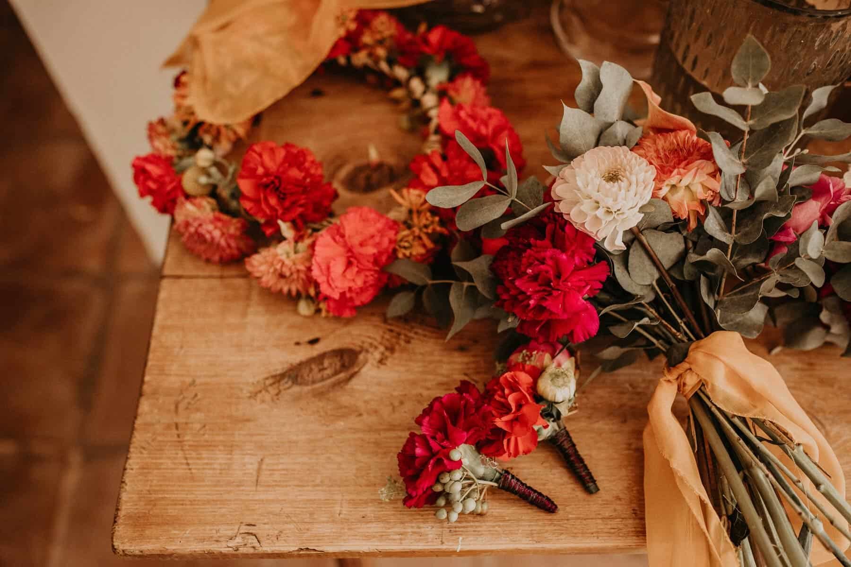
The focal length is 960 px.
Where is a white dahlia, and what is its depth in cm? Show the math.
Position in the image: (604, 192)
Edge pixels: (571, 223), (642, 157)
Size in the image = √((642 − 571)² + (223 − 157)²) = 97 px
True size ≈ 5.2 cm
Depth = focal length × true size ÷ size in the image = 960 × 5.2 ÷ 97 = 51.5 cm
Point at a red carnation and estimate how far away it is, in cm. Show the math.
Position in the image: (549, 279)
Edge pixels: (532, 222), (571, 341)
Size in the image = √((571 − 532)² + (341 − 222)²) = 125 px
True size ≈ 7.1 cm
Depth = focal length × true size ÷ size in the image = 960 × 7.1 ÷ 125 = 54.5 cm
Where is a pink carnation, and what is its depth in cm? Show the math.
Position in the image: (353, 258)
Edge pixels: (331, 313), (374, 210)
Size in the image = √((374 − 331)² + (313 − 210)²) = 112 px
True size ≈ 7.3 cm
Depth = focal length × true size ÷ size in the image = 960 × 7.3 ÷ 112 = 62.6 cm
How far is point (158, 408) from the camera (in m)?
0.63
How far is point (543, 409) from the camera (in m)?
0.57
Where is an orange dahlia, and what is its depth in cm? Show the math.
Position in the image: (682, 172)
Edge pixels: (659, 133), (705, 213)
Size in the image = √((705 − 659)² + (213 − 133)²) = 92 px
True size ≈ 5.2 cm
Depth = focal length × true size ÷ size in the image = 960 × 5.2 ÷ 92 = 54.3 cm
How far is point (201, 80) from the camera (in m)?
0.71
